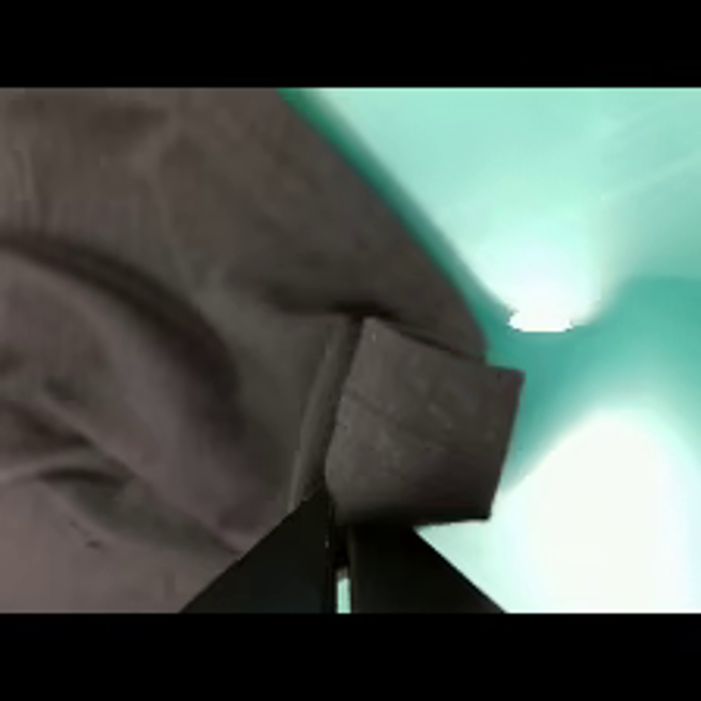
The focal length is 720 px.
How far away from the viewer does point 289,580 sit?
11.6 cm

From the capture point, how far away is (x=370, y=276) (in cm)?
22.7

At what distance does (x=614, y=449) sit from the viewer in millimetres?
211

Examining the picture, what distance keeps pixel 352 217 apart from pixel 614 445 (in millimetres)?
104

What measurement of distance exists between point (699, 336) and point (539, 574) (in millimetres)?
90

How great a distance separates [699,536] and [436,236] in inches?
4.53

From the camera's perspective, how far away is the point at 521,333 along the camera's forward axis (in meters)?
0.21

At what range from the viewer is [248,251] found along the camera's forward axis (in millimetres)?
235

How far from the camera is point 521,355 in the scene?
21.7 centimetres

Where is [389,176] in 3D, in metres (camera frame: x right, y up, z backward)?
(0.026, 0.066, -0.223)

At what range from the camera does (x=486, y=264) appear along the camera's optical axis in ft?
0.71

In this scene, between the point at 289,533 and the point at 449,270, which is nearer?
the point at 289,533

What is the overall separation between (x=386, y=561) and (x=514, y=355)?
0.371 ft

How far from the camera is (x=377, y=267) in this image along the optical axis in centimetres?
22.6

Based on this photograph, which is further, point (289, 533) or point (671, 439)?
point (671, 439)

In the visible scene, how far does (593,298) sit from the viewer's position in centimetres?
20.2

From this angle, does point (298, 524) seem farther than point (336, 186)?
No

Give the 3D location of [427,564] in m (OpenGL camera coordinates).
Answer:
(0.021, -0.030, -0.121)

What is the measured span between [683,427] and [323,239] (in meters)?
0.12

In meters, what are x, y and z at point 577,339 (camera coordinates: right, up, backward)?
(0.079, 0.014, -0.207)

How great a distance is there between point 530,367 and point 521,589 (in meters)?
0.08
